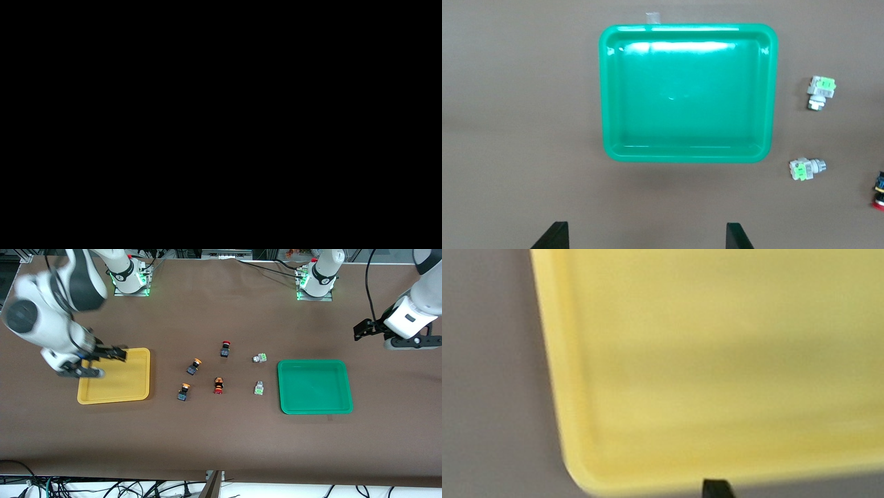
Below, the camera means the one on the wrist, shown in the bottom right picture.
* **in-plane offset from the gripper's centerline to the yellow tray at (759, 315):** 15.6 centimeters right, then 1.9 centimeters up
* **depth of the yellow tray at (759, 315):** 43.0 centimeters
